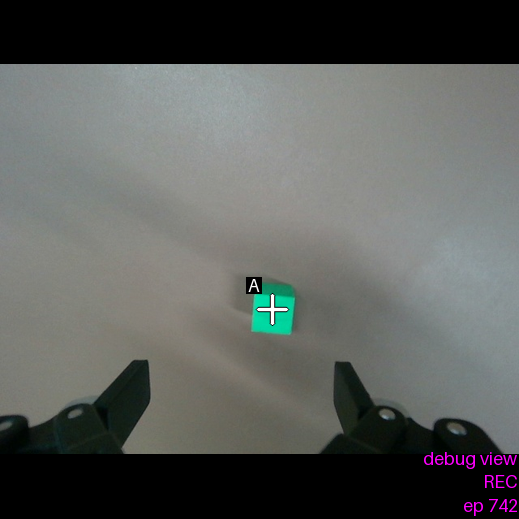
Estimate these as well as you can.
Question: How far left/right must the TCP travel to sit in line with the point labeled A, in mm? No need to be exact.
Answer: Right 19 mm.

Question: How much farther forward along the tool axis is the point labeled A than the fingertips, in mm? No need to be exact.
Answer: ~93 mm.

